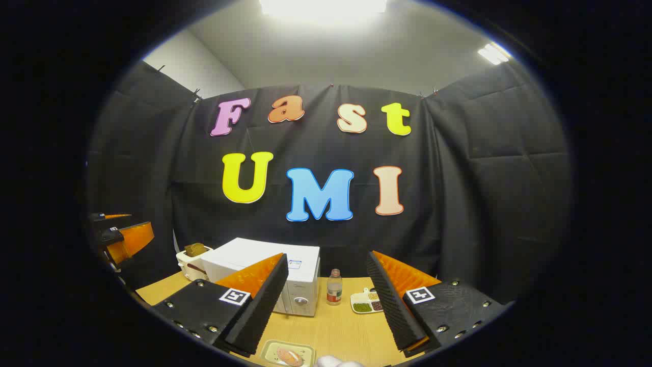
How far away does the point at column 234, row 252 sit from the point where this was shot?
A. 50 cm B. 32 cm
A. 50 cm
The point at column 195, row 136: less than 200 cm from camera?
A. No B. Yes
B. Yes
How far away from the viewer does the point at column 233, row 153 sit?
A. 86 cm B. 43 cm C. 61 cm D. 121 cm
A. 86 cm
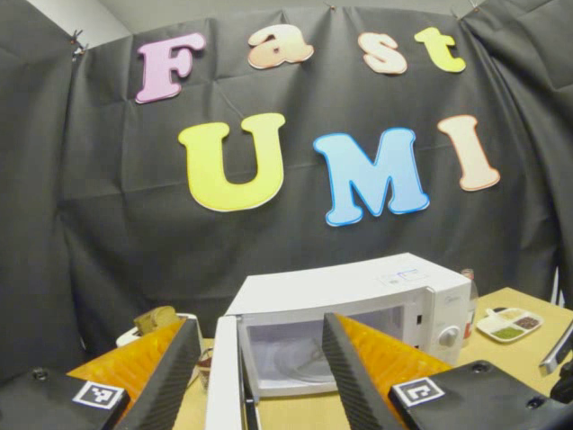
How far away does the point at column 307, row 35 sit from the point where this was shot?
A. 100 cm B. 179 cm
A. 100 cm
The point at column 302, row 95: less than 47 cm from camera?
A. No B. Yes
A. No
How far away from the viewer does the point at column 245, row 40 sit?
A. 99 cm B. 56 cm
A. 99 cm
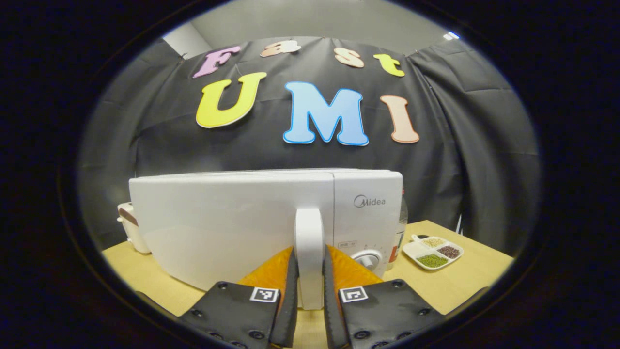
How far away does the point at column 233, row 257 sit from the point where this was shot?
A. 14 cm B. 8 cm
A. 14 cm
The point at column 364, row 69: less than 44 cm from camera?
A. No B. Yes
A. No
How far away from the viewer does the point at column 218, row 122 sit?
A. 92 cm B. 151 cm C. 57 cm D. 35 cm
C. 57 cm
